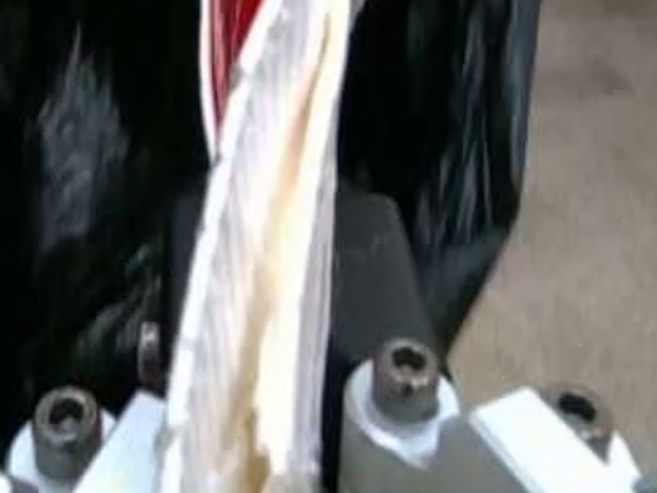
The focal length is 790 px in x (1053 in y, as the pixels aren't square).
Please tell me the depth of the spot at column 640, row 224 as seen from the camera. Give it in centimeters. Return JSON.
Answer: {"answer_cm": 79.2}
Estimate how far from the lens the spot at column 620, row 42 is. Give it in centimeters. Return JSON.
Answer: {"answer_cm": 99.2}
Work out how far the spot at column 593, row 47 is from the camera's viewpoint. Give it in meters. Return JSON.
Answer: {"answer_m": 0.971}
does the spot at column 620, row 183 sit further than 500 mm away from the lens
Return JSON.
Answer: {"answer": true}
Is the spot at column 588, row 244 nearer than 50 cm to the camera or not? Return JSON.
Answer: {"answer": false}
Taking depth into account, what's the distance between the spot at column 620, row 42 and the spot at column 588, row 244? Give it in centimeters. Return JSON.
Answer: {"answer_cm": 31.8}
